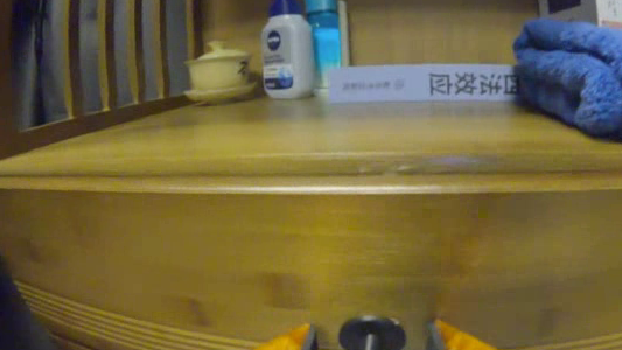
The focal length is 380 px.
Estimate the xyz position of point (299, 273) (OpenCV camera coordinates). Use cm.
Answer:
(-0.5, 4.1, 13.5)

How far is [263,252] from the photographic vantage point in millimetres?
136

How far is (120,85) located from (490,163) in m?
0.37

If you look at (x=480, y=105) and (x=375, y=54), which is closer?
(x=480, y=105)

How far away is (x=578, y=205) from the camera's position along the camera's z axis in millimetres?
107

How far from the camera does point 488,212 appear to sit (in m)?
0.12

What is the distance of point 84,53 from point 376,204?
32.9 centimetres

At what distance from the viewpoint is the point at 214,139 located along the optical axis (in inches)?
7.75

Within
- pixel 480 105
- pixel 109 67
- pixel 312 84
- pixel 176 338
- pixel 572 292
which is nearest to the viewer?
pixel 572 292

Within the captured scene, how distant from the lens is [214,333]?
0.15 m

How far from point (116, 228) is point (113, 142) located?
9.9 cm

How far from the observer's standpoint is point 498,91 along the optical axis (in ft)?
0.90

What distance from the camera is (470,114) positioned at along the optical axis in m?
0.21

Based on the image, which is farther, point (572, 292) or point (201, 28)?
point (201, 28)

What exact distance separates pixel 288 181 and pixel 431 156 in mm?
52

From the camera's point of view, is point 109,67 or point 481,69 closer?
point 481,69

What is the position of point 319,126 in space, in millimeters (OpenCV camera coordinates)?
(4, -30, 203)

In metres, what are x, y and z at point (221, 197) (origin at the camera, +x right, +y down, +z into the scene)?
(-0.033, 0.009, 0.135)

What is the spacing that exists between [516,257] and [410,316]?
4.7 cm

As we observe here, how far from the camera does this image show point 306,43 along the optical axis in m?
0.38

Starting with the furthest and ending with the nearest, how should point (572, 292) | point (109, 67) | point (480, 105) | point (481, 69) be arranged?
1. point (109, 67)
2. point (481, 69)
3. point (480, 105)
4. point (572, 292)

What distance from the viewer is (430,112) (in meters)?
0.22
